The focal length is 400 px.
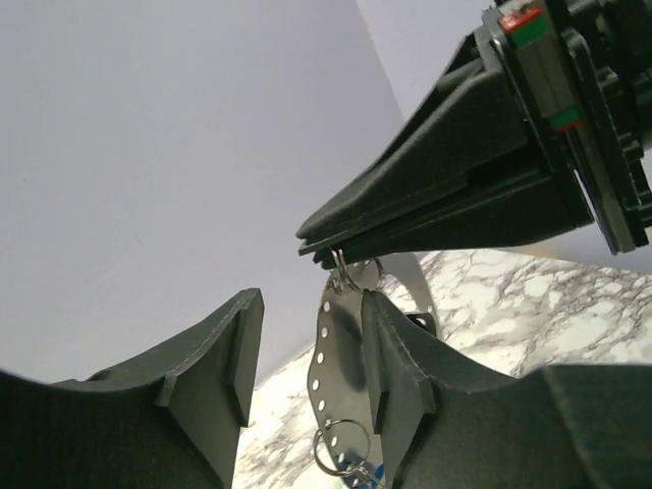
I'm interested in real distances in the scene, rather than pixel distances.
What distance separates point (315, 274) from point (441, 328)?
0.251 metres

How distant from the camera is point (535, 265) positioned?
661mm

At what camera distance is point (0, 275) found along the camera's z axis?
0.528m

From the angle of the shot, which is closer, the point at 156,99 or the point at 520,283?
the point at 156,99

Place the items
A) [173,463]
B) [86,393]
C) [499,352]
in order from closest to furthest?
1. [86,393]
2. [173,463]
3. [499,352]

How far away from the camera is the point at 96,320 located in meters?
0.589

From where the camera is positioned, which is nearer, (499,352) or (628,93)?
(628,93)

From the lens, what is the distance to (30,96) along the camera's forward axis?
1.705ft

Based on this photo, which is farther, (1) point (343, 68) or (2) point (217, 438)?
(1) point (343, 68)

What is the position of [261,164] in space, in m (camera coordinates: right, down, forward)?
(-0.115, -0.144, 0.676)

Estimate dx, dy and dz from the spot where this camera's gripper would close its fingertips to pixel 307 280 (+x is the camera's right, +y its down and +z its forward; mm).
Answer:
(-34, 38, 583)

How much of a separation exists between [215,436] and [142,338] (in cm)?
60.3

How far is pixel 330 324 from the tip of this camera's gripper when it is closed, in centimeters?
1.5

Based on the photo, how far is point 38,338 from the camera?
0.557m

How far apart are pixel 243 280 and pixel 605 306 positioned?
54.0 cm

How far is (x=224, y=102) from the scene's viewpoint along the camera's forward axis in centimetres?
63.5

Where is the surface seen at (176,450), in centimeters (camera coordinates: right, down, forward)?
(-2.7, 3.5, 6.9)

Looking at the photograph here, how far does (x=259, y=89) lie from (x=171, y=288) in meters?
0.355

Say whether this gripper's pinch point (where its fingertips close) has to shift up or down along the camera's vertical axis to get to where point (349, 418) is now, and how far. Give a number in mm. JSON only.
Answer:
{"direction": "down", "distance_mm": 49}

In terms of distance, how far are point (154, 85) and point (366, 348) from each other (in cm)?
58.4

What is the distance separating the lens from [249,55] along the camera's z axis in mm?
644

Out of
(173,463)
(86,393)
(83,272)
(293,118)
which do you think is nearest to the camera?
(86,393)

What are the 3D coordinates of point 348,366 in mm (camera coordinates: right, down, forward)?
(8, 47, 159)

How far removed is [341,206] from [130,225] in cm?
55.4

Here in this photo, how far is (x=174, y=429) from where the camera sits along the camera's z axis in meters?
0.067

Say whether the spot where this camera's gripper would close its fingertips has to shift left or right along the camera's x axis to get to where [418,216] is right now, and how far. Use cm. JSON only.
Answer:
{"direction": "right", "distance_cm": 3.5}

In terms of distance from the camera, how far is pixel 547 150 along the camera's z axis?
105 mm
